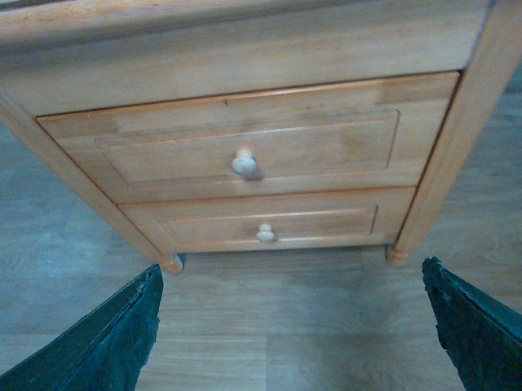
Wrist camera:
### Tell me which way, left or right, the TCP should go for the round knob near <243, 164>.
Left

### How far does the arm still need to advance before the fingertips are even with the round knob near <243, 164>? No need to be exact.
210 mm

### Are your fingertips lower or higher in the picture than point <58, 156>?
Lower

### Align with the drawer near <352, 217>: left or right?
Right

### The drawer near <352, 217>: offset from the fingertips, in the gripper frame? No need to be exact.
Right by 108 mm, down by 160 mm, forward by 274 mm

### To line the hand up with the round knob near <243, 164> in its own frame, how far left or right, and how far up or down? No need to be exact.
Left by 26 mm, down by 58 mm

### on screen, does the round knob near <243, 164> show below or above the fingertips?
Above

